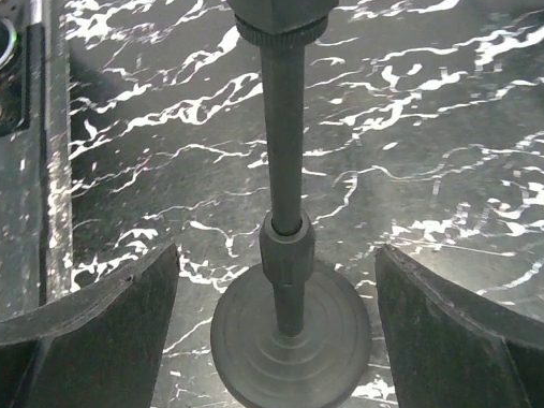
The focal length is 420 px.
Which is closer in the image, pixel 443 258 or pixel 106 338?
pixel 106 338

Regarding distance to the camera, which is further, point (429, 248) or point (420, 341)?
point (429, 248)

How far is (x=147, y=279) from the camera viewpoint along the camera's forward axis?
0.116 metres

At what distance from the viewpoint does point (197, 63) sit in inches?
15.54

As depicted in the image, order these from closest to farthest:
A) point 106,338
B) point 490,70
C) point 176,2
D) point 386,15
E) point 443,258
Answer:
point 106,338 → point 443,258 → point 490,70 → point 386,15 → point 176,2

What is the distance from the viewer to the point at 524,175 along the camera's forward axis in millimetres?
302

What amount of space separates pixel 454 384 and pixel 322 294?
0.215m

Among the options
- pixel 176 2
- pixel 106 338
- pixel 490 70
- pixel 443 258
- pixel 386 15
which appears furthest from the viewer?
pixel 176 2

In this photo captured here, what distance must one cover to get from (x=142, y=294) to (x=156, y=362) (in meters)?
0.027

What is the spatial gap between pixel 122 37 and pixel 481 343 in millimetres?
444

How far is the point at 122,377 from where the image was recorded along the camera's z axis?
0.098 m

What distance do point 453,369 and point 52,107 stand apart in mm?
454

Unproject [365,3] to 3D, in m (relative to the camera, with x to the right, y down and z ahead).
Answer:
(0.083, -0.177, 0.367)

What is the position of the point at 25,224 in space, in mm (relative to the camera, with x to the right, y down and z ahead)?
(-236, 20, 404)

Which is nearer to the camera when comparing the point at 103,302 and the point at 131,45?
the point at 103,302

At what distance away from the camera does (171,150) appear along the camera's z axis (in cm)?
37.9

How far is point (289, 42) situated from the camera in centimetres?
9.7

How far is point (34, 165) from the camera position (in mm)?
419

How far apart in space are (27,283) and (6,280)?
0.075 ft

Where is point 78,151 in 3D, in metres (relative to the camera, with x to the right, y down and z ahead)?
(-0.185, -0.050, 0.404)

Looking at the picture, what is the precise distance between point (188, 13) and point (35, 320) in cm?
39.2

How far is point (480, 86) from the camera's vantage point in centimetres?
32.5

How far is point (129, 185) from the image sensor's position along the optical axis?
0.381 meters
